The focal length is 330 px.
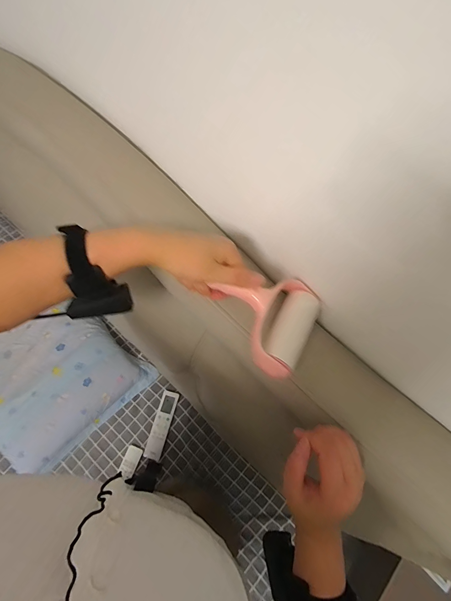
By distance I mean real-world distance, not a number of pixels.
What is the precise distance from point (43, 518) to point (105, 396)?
760mm

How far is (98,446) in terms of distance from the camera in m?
0.970

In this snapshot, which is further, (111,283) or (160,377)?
(160,377)

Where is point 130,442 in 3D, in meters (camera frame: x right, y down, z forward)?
(-0.285, 0.424, 0.979)

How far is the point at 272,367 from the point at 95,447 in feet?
2.701

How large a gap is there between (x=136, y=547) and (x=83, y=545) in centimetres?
5.2

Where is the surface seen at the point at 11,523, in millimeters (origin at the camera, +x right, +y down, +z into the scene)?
(-158, 165, 243)

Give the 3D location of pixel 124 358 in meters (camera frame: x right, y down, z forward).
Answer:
(-0.328, 0.189, 1.063)

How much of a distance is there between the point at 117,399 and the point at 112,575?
830 millimetres

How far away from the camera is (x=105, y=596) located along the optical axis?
0.206 meters

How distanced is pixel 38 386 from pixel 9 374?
0.462 ft

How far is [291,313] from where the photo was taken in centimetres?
39.9

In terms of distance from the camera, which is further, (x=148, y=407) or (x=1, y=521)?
(x=148, y=407)

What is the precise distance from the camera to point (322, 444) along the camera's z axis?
0.342 meters

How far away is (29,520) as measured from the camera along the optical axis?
25.1 cm

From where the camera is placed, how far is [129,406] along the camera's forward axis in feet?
3.330

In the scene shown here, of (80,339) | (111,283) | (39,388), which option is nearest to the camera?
(111,283)

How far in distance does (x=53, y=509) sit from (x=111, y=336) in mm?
870

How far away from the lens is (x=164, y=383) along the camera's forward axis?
41.17 inches

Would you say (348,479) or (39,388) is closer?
(348,479)

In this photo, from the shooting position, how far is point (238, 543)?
906 mm

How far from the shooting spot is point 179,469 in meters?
0.965

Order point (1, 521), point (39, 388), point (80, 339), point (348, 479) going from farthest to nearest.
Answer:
point (80, 339), point (39, 388), point (348, 479), point (1, 521)
